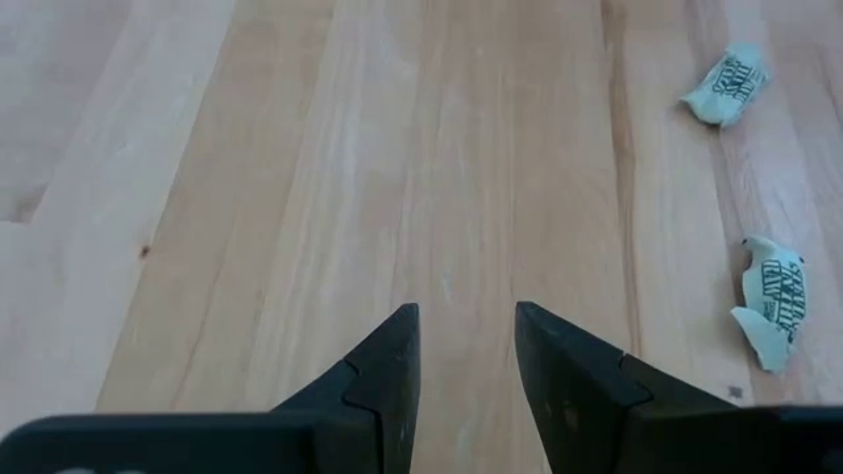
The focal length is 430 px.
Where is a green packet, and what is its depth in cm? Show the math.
Pixel: (733, 83)
Opposite edges: (712, 69), (749, 102)
Span in pixels = √((749 − 712)² + (102 − 69)²) = 50 px
True span ≈ 2.4 cm
Depth = focal length × true span / span in pixels = 430 × 2.4 / 50 = 20.6 cm
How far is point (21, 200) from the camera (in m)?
0.163
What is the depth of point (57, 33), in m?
0.192
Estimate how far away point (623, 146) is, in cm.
19.3
